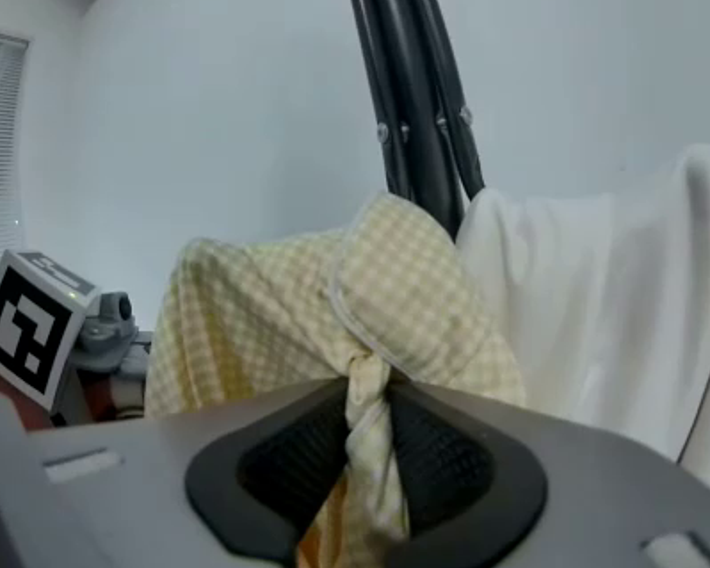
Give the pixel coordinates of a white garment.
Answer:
(639, 317)

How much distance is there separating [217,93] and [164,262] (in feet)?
1.90

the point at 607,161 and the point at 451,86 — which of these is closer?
the point at 451,86

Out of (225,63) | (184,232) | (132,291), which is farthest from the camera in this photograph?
(132,291)

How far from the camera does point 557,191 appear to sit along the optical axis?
0.44 metres

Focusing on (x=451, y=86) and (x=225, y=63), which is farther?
(x=225, y=63)

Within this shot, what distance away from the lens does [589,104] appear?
1.173 feet

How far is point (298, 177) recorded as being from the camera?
59.6 cm

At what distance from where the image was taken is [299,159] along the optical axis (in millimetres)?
582

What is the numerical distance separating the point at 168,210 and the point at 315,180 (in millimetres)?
547

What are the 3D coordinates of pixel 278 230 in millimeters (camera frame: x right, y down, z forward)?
(-194, -131, 654)

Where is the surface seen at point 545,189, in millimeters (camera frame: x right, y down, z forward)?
(388, -183, 447)

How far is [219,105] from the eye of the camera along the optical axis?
0.60 m

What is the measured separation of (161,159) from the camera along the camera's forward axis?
0.71 m

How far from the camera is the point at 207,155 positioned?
25.85 inches

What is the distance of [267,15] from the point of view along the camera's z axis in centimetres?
48.6

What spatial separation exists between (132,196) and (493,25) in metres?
1.23

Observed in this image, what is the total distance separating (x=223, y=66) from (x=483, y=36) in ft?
2.22
